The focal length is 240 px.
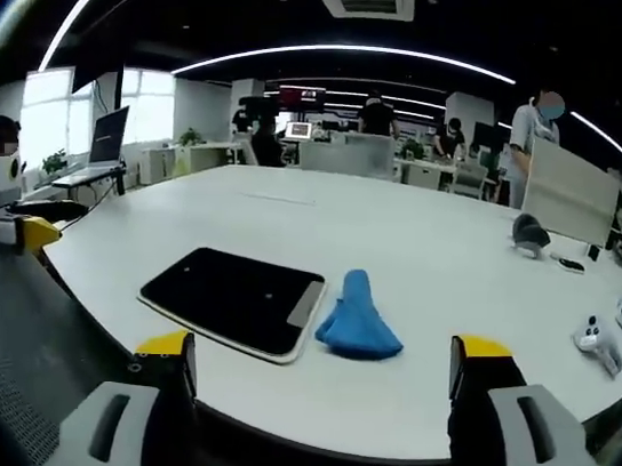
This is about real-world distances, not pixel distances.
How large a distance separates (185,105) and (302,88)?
3897 millimetres

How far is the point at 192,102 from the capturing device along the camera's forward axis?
16.571 feet

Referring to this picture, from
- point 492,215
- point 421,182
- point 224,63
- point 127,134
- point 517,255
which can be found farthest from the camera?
point 224,63

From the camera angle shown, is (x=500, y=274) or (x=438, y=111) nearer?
(x=500, y=274)

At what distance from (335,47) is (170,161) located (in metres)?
3.998

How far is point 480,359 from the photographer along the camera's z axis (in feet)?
0.233

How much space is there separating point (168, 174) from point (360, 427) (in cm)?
553.1

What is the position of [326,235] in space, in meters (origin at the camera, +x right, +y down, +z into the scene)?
(0.032, 0.006, 0.496)

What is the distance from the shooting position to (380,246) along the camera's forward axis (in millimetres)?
464

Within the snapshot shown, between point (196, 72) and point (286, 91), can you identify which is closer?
point (286, 91)

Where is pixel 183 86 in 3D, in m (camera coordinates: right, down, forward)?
(-3.214, -3.693, 4.618)

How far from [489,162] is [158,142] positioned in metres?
6.632

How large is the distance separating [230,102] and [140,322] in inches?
298.45

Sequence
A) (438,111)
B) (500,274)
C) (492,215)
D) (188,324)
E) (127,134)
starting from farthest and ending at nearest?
(438,111), (127,134), (492,215), (500,274), (188,324)

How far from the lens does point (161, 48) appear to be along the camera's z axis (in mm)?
2855

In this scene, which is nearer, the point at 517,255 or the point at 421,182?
the point at 517,255

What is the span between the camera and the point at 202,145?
373.4 centimetres

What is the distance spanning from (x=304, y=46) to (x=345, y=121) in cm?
226.5

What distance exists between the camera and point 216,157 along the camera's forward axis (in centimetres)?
433.6

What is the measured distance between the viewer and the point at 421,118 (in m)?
5.239

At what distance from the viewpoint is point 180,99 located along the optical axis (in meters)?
4.669

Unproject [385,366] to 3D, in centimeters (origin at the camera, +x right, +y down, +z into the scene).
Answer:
(7.4, 13.2, 20.5)

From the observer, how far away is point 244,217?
1.854ft
